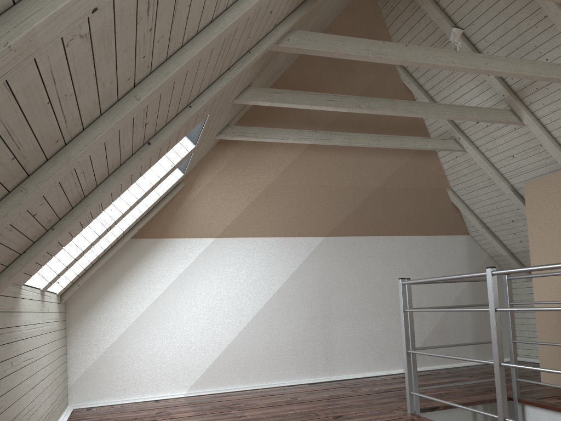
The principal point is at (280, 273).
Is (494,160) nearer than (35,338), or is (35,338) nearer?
(35,338)

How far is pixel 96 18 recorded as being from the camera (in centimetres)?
88

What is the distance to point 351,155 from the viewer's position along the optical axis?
4030 mm

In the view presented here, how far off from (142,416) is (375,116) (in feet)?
9.45

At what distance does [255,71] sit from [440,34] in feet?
5.03

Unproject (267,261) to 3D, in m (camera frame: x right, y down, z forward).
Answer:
(-0.12, -0.10, 4.21)

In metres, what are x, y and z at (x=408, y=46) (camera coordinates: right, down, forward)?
(0.64, -1.13, 2.40)

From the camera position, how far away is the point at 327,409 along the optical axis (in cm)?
316

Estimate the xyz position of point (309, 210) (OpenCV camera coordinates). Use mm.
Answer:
(251, -548, 4199)

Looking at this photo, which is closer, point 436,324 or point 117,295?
point 117,295

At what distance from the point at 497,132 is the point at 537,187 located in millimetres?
517

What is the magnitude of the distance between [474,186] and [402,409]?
2.25 metres

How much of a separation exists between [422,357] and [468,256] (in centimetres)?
114

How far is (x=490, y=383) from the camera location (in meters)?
3.72

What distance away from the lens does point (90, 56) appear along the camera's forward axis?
979 millimetres

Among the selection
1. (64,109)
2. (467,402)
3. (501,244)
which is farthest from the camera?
(501,244)

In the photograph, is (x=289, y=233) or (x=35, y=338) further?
(x=289, y=233)

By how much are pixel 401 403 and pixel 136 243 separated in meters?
2.36

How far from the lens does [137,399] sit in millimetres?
3780

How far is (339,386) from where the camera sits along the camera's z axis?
13.1ft

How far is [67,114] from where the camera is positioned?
3.64 feet

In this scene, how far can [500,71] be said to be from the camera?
8.43 ft

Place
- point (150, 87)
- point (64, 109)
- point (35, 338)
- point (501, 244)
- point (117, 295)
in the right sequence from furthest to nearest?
1. point (501, 244)
2. point (117, 295)
3. point (35, 338)
4. point (150, 87)
5. point (64, 109)
